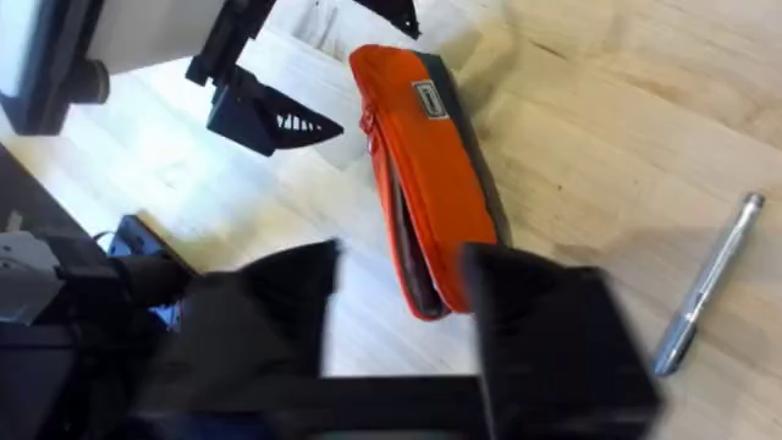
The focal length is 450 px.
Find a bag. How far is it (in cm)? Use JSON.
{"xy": [428, 159], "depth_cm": 32.7}
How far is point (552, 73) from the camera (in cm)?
36.5
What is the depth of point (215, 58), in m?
0.28
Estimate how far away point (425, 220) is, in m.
0.31
